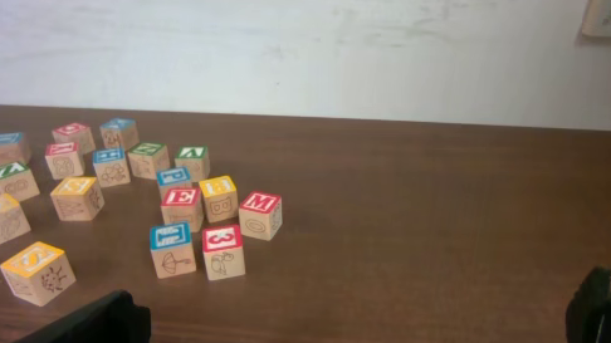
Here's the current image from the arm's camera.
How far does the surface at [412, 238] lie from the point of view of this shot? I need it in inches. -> 15.1
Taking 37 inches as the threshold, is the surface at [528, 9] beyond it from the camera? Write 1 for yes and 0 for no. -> 0
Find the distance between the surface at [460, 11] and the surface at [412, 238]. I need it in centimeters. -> 33.9
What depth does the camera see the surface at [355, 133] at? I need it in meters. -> 0.587
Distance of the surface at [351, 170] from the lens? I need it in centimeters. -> 49.4
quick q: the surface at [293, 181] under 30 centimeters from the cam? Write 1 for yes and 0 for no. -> 0
